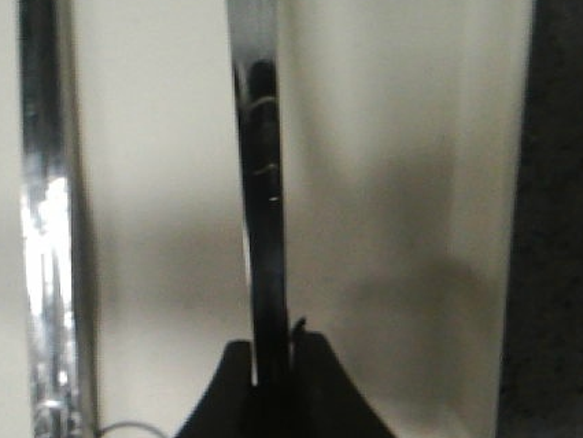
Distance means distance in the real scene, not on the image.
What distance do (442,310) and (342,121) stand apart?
0.139 feet

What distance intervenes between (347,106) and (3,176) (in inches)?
2.83

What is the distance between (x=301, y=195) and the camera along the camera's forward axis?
0.133 meters

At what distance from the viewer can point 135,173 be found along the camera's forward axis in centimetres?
13.5

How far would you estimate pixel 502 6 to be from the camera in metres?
0.121

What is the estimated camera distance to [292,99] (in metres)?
0.130

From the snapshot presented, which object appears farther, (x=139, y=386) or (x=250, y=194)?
(x=139, y=386)

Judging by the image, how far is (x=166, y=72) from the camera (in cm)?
13.0

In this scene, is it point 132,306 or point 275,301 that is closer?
point 275,301

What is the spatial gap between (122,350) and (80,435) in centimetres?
2.2

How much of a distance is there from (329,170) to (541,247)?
4.3 centimetres

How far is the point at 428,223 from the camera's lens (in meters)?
0.132

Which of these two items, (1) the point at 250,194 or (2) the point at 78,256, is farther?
(2) the point at 78,256

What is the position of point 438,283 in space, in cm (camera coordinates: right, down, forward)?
(2.9, 1.3, 13.5)

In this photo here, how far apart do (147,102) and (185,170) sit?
1.5 cm

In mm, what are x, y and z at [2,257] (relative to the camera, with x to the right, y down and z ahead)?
(-61, 8, 141)

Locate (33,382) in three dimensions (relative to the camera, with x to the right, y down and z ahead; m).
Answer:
(-0.056, 0.036, 0.147)

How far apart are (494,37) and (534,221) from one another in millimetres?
36

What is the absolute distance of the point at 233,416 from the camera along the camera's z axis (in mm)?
88

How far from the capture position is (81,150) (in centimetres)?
13.5

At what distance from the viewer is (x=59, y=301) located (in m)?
0.142
